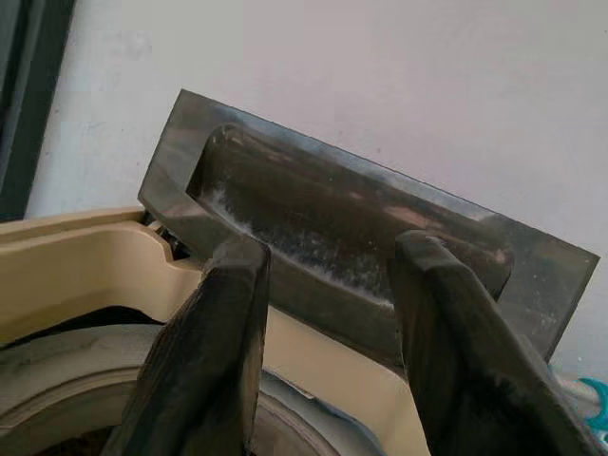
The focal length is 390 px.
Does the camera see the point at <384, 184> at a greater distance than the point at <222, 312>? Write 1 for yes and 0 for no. 1
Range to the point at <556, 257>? Roughly 29.0 cm.
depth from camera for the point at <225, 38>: Roughly 53.0 cm.
